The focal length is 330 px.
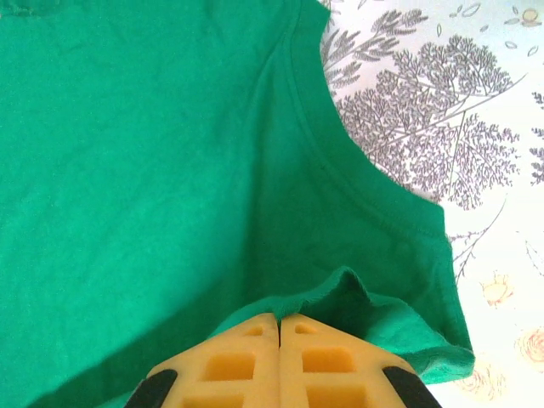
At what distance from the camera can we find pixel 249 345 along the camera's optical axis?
2.85 inches

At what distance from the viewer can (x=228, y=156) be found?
0.232 meters

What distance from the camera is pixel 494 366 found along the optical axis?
0.628 feet

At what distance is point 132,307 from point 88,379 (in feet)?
0.227

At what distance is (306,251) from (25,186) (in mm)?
240

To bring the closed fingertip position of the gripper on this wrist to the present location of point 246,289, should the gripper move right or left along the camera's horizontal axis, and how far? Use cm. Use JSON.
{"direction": "left", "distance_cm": 2.0}

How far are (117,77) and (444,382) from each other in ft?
1.015

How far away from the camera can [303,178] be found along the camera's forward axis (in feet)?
0.717

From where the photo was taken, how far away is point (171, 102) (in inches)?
9.66

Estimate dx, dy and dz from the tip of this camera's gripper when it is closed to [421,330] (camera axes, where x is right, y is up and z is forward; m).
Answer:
(0.057, -0.015, 0.037)

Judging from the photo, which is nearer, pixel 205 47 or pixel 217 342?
pixel 217 342

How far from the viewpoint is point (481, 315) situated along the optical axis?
194mm

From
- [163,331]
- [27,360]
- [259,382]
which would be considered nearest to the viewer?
[259,382]

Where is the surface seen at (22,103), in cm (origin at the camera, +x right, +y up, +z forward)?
(-21.3, 8.5, 27.7)

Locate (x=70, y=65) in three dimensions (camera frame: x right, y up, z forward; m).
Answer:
(-0.166, 0.112, 0.268)

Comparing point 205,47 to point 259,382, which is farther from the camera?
point 205,47

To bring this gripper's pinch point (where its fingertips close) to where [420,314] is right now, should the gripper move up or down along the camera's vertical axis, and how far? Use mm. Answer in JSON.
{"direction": "down", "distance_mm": 31}

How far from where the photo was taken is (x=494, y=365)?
0.191 meters

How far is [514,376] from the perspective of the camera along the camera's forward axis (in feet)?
0.620

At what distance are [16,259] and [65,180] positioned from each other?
0.264 feet

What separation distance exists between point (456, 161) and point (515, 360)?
120mm

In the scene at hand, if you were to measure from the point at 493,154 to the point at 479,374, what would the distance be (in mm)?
130

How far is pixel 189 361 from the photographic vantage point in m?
0.067

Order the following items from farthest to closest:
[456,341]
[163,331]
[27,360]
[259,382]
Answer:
[27,360] → [163,331] → [456,341] → [259,382]

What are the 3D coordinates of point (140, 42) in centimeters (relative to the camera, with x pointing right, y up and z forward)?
(-10.3, 12.5, 25.4)

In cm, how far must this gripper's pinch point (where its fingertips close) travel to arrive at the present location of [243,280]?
13.7

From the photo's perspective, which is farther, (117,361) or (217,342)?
(117,361)
